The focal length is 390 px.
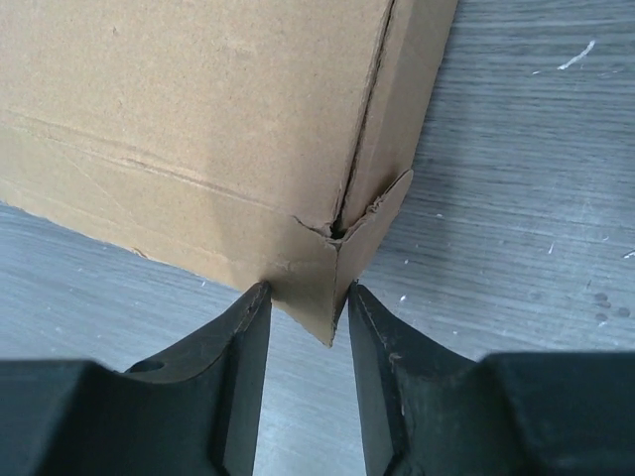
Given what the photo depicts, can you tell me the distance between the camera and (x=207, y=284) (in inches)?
8.79

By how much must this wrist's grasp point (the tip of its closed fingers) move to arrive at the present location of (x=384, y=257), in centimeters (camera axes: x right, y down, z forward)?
(3.5, -1.1, 2.8)

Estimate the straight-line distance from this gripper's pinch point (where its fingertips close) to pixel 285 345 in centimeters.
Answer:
7.3

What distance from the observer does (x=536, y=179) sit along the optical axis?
0.480ft

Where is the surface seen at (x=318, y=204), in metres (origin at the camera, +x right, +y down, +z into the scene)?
(0.002, -0.011, 0.116)

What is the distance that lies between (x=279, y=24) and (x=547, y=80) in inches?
3.86

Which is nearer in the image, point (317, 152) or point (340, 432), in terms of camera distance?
point (317, 152)

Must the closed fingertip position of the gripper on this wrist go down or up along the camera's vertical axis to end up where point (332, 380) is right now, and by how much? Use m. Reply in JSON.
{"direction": "down", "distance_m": 0.054}

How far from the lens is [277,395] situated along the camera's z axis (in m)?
0.220

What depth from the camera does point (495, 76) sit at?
0.144 metres

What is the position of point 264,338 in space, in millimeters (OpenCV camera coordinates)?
(-16, 32, 128)

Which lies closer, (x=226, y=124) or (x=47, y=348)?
(x=226, y=124)

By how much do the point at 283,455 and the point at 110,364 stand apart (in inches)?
5.56

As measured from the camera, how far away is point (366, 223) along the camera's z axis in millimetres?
130

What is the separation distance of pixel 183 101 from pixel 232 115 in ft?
0.064

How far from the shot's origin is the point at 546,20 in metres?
0.135

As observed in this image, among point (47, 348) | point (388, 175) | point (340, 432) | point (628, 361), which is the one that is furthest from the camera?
point (47, 348)

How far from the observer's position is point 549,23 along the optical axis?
0.134 meters

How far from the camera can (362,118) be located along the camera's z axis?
0.107m

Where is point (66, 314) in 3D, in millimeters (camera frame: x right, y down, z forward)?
(-181, 53, 285)

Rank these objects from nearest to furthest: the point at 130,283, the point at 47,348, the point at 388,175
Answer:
the point at 388,175, the point at 130,283, the point at 47,348

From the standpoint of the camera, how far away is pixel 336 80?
0.106 meters

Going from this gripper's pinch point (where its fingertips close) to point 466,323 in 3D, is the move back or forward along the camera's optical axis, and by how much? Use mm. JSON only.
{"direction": "forward", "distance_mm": 19}

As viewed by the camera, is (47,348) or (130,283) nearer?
(130,283)

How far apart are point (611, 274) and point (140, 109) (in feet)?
0.589

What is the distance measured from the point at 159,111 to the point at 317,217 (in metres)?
0.065

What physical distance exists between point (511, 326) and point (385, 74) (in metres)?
0.116
